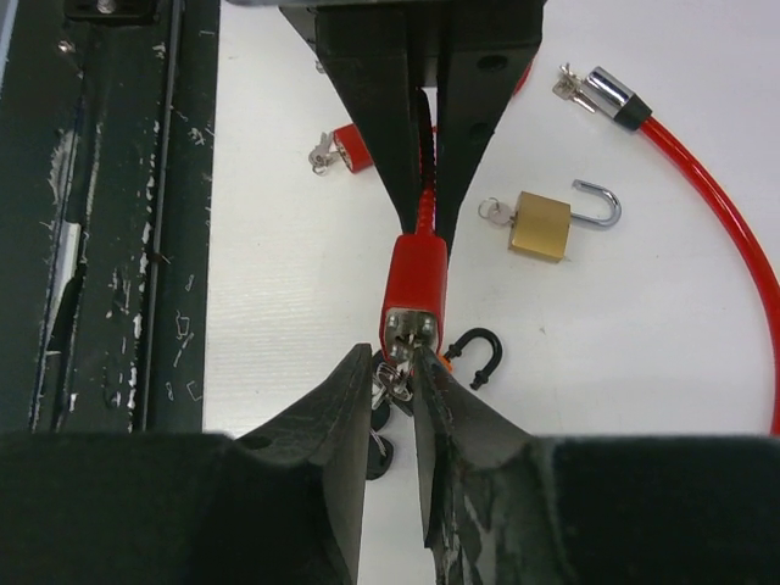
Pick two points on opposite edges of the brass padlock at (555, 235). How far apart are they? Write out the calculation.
Physical size: about 4.9 cm
Edge pixels: (547, 197), (560, 258)
Size in pixels = sqrt((560 - 547)^2 + (258 - 197)^2) = 62 px
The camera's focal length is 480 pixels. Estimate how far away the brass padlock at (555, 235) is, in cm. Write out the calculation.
Distance = focal length * physical size / size in pixels = 480 * 4.9 / 62 = 37.9 cm
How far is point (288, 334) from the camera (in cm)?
33.1
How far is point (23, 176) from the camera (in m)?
0.347
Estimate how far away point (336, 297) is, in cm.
34.1
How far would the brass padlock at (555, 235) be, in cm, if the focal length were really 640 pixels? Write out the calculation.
Distance = focal length * physical size / size in pixels = 640 * 4.9 / 62 = 50.6 cm
